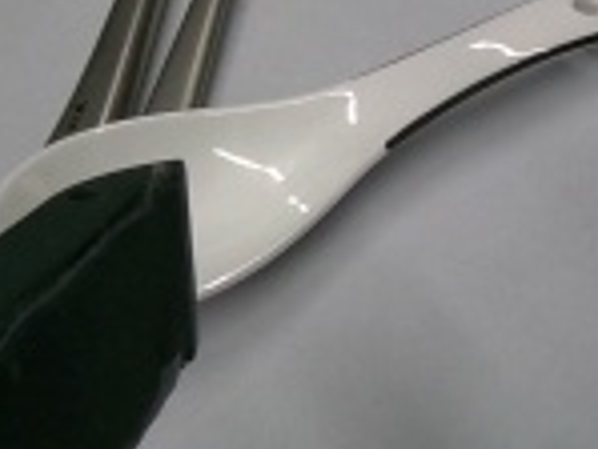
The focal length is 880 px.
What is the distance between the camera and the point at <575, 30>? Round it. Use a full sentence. The depth of the point at <575, 30> is 16 cm.
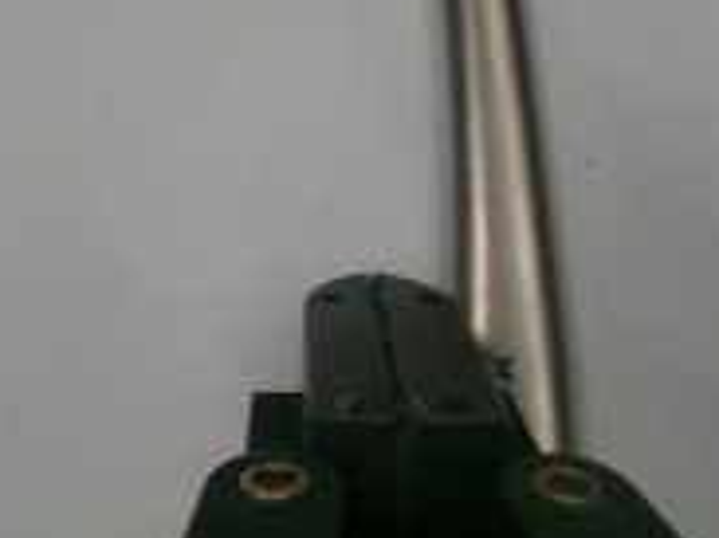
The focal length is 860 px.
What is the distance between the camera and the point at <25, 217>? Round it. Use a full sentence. The depth of the point at <25, 217> is 12 cm.
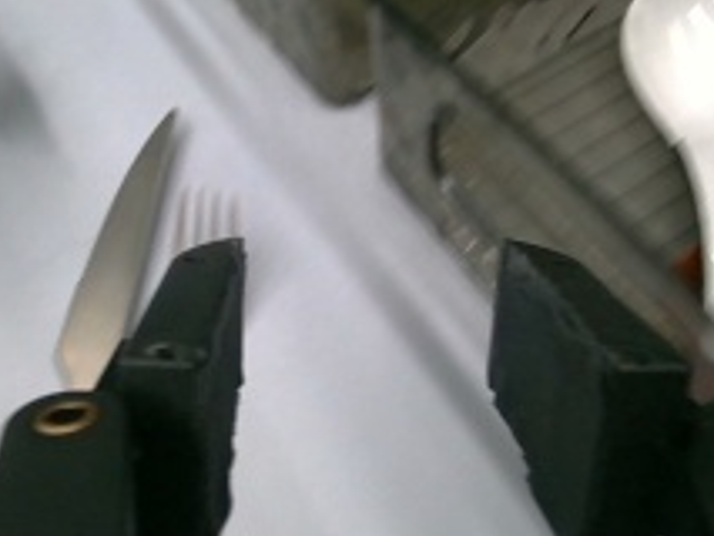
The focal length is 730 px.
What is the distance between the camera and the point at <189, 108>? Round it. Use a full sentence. The depth of the point at <189, 108> is 27 cm.
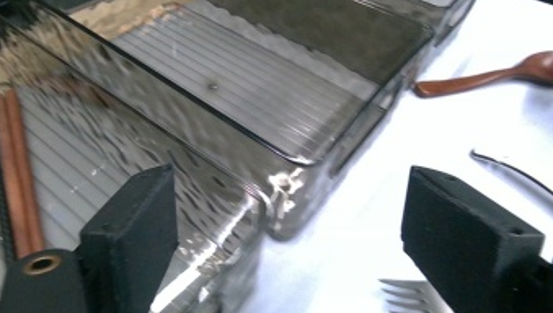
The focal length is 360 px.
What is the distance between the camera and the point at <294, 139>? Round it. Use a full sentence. The depth of the point at <294, 139> is 26 cm.
